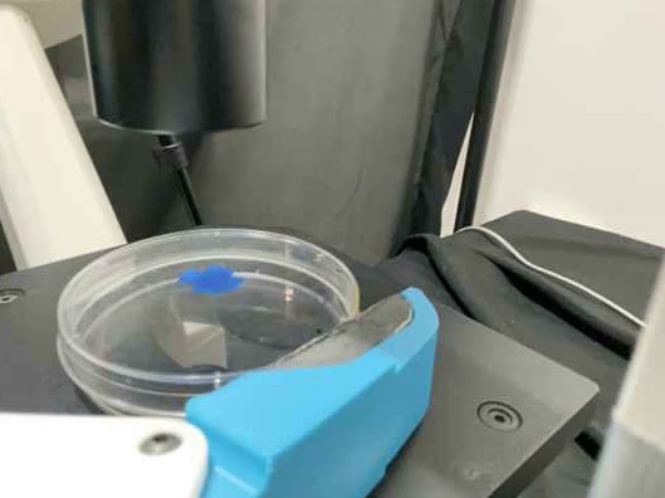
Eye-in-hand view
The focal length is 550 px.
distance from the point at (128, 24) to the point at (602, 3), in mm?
About 777 mm, straight-line.

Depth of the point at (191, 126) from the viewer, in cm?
It's roughly 13.3 cm from the lens.

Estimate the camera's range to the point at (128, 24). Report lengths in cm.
It's about 12.5 cm away.

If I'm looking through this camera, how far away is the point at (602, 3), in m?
I'd estimate 0.729 m.

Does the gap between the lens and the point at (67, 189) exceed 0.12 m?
yes

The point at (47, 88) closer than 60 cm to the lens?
yes

